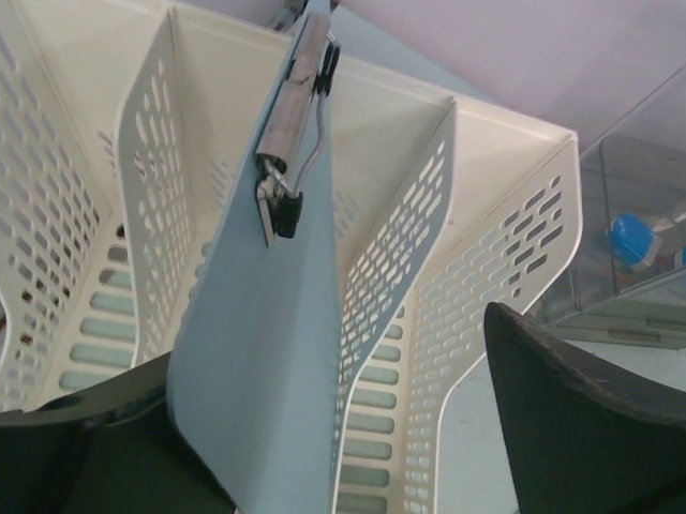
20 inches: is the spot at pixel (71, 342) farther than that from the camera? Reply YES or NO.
NO

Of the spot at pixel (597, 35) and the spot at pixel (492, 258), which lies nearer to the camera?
The spot at pixel (492, 258)

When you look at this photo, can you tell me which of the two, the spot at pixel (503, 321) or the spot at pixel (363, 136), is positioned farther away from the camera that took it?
The spot at pixel (363, 136)

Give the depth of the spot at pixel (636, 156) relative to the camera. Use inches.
15.9 inches

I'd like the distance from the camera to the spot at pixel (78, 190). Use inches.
14.5 inches

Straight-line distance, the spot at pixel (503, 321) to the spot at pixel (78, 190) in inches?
13.9 inches

